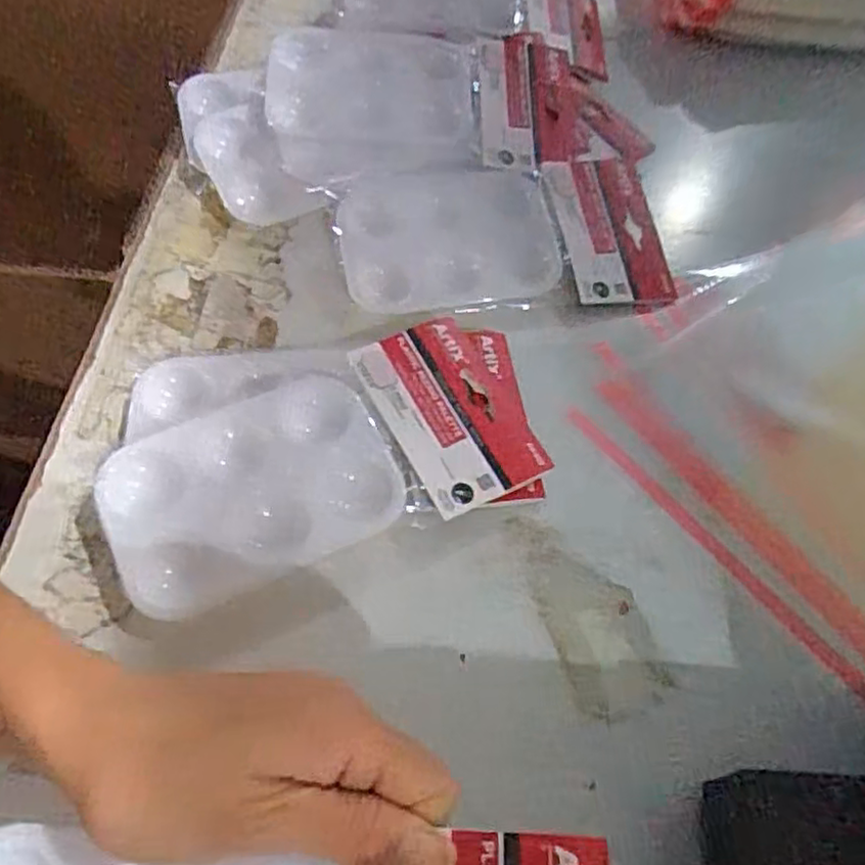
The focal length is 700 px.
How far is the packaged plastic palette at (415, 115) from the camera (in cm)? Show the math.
Endpoints: (264, 109), (530, 95)
Physical size ≈ 16.5 cm
Size in pixels = √((530 − 264)² + (109 − 95)²) = 266 px
Depth = focal length × physical size / size in pixels = 700 × 16.5 / 266 = 43.4 cm
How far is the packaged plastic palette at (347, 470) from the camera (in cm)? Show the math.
Endpoints: (100, 517), (513, 364)
Physical size ≈ 20.8 cm
Size in pixels = √((513 − 100)² + (517 − 364)²) = 440 px
Depth = focal length × physical size / size in pixels = 700 × 20.8 / 440 = 33.1 cm
